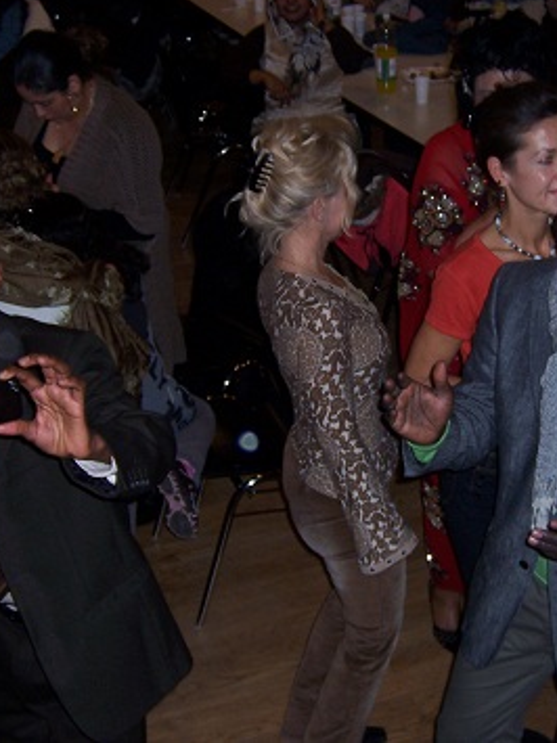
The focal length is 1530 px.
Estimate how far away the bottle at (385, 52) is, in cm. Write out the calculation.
Opposite edges: (384, 14), (386, 93)
Physical size ≈ 32.9 cm
Apparent size = √((386 − 384)² + (93 − 14)²) = 79 px
Depth = focal length × physical size / apparent size = 1530 × 32.9 / 79 = 637.2 cm
